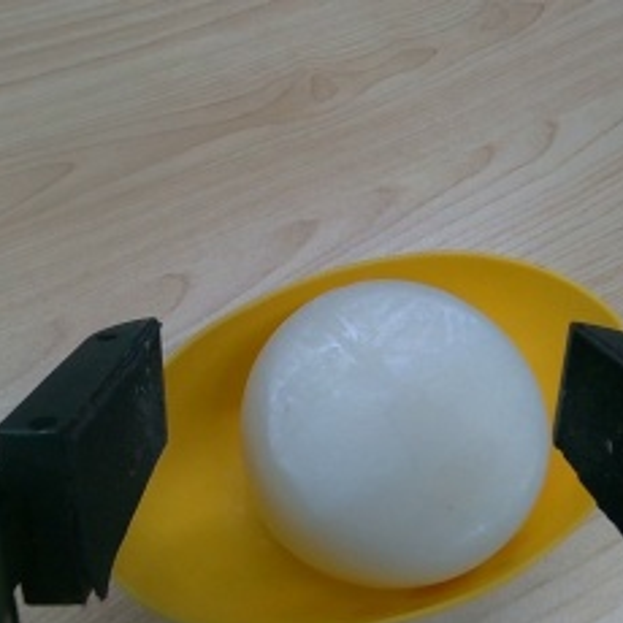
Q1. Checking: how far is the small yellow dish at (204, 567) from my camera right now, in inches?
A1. 4.9 inches

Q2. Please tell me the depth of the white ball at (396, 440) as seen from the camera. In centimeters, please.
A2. 11.4 centimeters

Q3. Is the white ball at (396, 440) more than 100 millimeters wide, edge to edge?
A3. Nope

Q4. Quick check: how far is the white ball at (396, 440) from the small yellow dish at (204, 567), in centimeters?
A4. 5.0 centimeters

